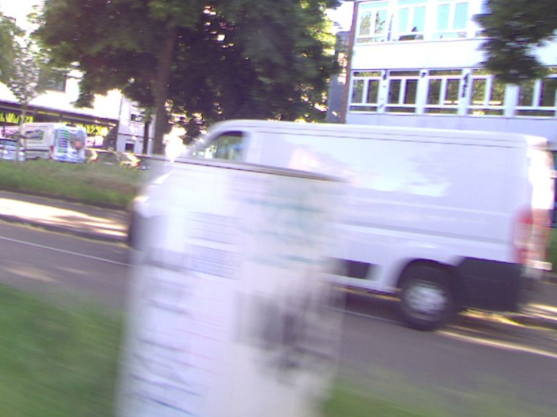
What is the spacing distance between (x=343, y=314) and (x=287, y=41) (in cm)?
966

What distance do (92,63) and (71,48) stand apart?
0.69m

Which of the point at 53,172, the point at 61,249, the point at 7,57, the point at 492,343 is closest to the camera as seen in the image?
the point at 492,343

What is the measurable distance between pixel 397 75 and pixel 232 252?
121ft

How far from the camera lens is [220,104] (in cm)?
1977

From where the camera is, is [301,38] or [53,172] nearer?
[301,38]

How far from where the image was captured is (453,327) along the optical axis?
27.2ft

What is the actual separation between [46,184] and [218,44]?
253 inches

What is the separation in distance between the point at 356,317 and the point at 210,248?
18.8 ft

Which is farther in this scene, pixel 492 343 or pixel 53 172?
pixel 53 172

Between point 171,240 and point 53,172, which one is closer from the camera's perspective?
point 171,240

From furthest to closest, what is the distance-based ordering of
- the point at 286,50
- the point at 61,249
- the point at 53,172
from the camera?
the point at 53,172
the point at 286,50
the point at 61,249

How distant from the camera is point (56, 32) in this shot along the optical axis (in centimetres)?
1738

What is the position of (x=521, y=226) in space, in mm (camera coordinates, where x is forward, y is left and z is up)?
(7348, -2442, -169)

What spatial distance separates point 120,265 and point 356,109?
32121 millimetres

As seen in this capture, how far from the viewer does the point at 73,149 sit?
30.9 metres

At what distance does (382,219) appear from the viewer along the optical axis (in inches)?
313

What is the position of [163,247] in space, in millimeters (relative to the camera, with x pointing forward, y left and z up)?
(2646, 451, -147)

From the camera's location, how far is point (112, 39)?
16120mm

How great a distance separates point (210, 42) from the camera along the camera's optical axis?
733 inches

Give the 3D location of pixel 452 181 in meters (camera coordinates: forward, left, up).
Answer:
(7.68, -1.85, 0.29)

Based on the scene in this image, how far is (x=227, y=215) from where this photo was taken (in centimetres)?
253

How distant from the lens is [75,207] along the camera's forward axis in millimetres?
16235
